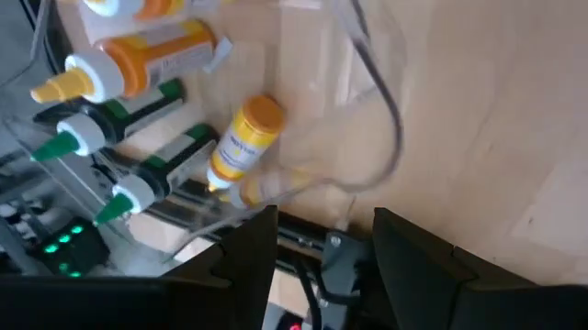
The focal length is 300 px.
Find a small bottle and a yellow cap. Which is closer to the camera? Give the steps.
Small bottle: pixel (143, 188), depth ≈ 22.4 cm
Yellow cap: pixel (70, 83), depth ≈ 15.8 cm
Compare the depths: 15.8 < 22.4
Closer to the camera: yellow cap
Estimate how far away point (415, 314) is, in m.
0.07
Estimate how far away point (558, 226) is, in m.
0.21
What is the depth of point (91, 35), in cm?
28.3
